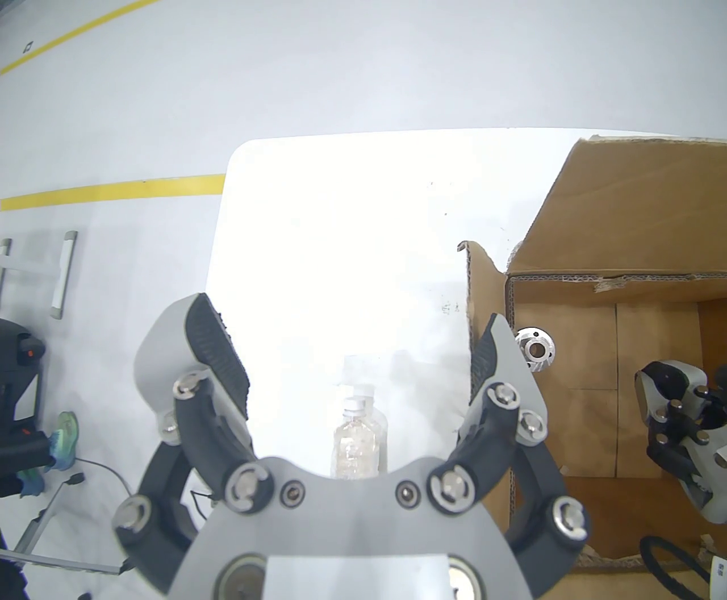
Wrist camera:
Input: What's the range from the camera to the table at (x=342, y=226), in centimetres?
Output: Maybe 43.2 centimetres.
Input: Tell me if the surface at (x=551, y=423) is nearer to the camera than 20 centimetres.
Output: No.
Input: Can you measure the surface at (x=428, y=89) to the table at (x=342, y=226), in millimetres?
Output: Somewhere around 1066 millimetres.
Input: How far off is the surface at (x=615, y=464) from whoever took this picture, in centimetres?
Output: Roughly 31.1 centimetres.
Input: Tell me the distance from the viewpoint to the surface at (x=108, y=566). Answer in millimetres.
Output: The camera is 1102 millimetres from the surface at (x=108, y=566).
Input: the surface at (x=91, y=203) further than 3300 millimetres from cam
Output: No.
